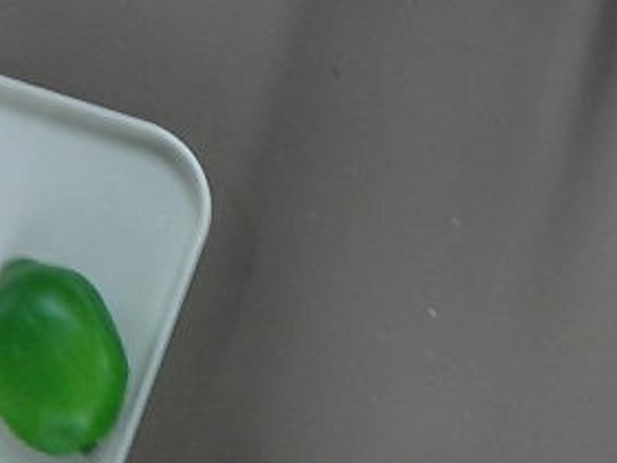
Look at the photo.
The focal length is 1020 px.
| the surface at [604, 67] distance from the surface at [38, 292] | 23.7 cm. |
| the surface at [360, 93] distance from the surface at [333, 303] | 8.5 cm. |
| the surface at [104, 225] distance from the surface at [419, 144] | 12.8 cm. |
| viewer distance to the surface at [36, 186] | 41.2 cm. |
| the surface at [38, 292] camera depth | 37.4 cm. |
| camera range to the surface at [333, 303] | 41.1 cm. |
